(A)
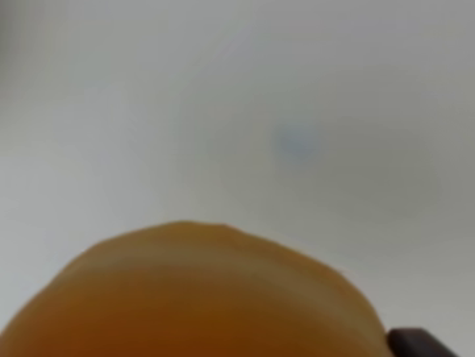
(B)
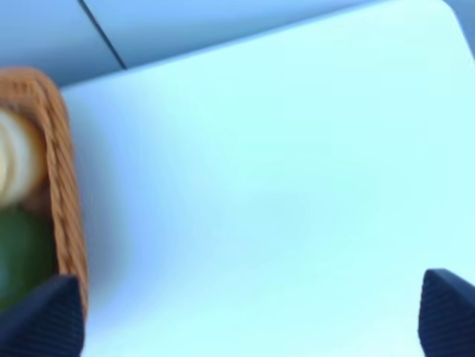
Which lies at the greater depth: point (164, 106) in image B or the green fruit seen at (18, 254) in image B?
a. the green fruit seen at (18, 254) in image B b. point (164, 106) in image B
b.
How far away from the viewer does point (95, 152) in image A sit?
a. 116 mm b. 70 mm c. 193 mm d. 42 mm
c.
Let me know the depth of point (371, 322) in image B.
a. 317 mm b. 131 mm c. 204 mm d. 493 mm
a.
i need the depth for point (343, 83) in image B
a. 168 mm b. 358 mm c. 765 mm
b.
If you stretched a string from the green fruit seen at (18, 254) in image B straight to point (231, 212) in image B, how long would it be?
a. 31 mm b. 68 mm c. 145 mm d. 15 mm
c.
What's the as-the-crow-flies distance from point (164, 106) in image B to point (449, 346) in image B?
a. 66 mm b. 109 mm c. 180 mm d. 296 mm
d.
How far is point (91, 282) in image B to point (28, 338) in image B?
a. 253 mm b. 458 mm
a.
